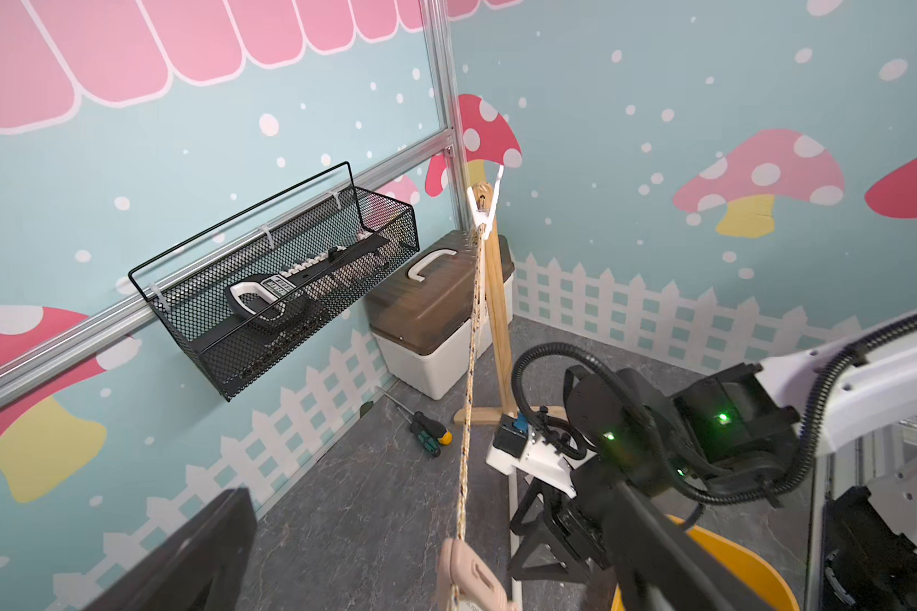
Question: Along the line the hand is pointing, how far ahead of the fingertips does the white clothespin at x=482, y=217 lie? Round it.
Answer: 33cm

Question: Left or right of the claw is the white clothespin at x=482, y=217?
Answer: right

